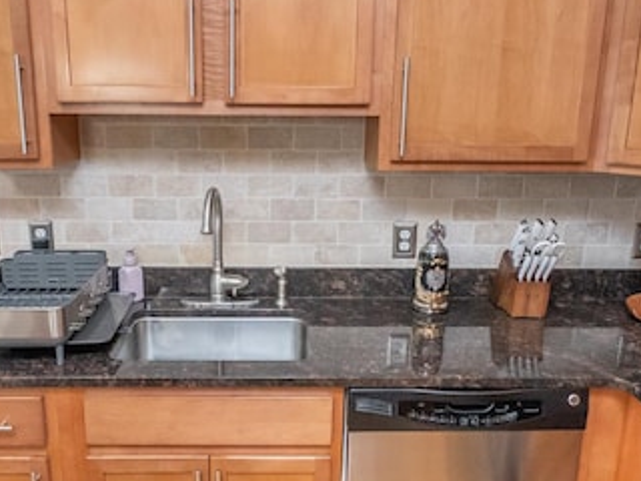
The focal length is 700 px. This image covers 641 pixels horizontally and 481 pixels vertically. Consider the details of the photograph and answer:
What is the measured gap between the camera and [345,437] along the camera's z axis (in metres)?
1.70

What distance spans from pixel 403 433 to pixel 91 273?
1033mm

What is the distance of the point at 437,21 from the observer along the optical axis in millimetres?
1823

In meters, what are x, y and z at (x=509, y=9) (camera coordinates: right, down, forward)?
(0.49, -0.59, 1.82)

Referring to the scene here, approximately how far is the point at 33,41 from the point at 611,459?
5.97 ft

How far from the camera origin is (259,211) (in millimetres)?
2263

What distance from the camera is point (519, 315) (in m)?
2.11

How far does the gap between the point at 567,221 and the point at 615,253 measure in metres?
0.21

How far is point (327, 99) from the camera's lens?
187 cm

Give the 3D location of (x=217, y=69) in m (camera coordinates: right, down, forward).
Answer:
(-0.26, -0.43, 1.86)

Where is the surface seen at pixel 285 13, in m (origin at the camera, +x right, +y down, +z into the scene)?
(-0.08, -0.57, 1.83)

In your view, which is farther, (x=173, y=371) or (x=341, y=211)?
(x=341, y=211)

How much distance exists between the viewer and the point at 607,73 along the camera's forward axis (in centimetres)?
185

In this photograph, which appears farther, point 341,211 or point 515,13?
point 341,211

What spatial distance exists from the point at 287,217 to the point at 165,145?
17.1 inches

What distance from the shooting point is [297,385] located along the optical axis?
1679 mm

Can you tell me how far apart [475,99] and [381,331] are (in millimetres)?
690

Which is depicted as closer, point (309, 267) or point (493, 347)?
point (493, 347)

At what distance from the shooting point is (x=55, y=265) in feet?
6.87

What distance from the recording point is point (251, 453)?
5.69ft

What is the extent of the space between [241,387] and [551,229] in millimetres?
1055
